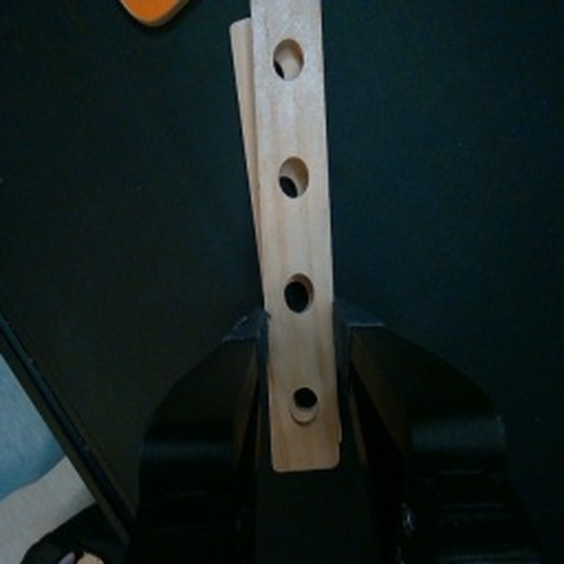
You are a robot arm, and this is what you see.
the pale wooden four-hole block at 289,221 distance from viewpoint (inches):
5.3
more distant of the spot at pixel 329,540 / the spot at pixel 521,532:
spot at pixel 329,540
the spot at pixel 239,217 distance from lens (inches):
6.2
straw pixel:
no straw in view
